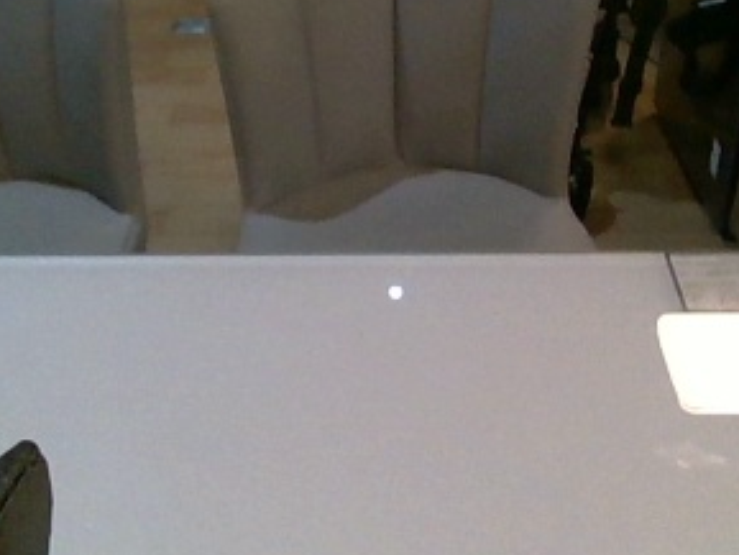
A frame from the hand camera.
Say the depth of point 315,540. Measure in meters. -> 0.566 meters
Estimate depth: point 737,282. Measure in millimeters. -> 768 millimeters
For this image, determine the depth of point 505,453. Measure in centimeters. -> 62.2 centimeters
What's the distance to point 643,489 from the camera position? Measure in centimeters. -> 59.5 centimeters
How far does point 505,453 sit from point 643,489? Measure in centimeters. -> 8.4 centimeters
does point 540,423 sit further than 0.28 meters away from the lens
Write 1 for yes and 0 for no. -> 1
